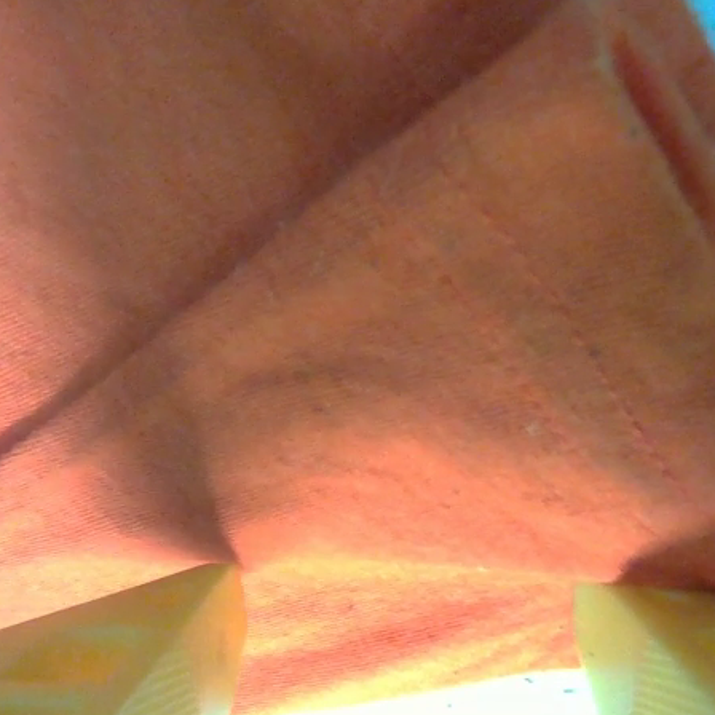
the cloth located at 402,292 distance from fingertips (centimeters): 4.9
